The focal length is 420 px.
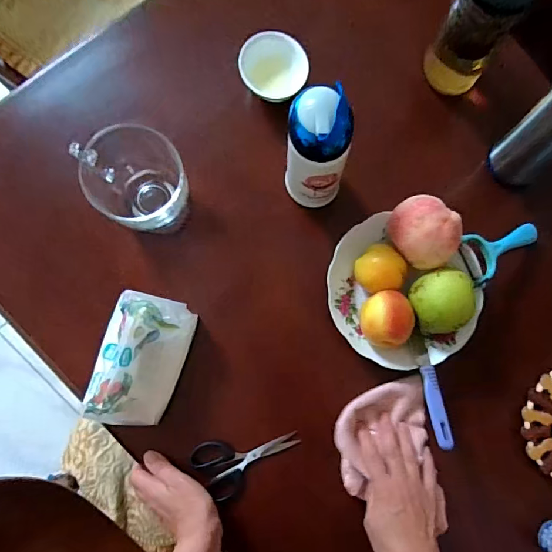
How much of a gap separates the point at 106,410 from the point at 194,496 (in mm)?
137

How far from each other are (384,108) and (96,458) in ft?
2.73

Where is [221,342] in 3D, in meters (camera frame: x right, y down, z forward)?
(-0.067, 0.090, 0.545)

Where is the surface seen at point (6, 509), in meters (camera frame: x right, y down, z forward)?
(-0.395, 0.352, 0.635)

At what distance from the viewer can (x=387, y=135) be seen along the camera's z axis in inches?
27.86

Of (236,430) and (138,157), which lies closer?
(236,430)

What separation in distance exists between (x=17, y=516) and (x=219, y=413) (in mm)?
385

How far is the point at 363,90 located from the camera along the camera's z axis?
693mm

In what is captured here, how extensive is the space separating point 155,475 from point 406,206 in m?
0.43

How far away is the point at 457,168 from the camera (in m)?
0.69

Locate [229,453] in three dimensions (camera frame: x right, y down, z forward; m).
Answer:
(-0.057, 0.226, 0.510)

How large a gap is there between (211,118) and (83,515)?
67.0 centimetres

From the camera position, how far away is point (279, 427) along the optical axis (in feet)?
1.70

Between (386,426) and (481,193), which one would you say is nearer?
(386,426)

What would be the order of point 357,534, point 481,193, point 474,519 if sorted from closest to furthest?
point 357,534 → point 474,519 → point 481,193

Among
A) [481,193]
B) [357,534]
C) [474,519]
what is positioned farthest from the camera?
[481,193]

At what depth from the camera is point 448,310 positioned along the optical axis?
454 mm

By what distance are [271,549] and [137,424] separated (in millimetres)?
227

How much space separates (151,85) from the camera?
63.5 cm

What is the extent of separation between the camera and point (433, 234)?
1.483 feet

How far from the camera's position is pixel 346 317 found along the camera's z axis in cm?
51.0

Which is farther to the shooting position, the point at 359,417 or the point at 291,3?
the point at 291,3

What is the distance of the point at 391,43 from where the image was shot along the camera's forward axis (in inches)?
27.43
